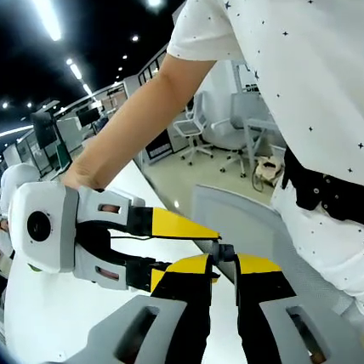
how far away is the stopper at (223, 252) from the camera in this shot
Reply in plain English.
That's 0.118 metres.
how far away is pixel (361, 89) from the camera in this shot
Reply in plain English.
That's 0.052 metres.
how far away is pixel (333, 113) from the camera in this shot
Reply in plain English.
That's 0.079 metres.
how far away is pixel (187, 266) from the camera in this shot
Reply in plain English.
That's 0.092 metres.
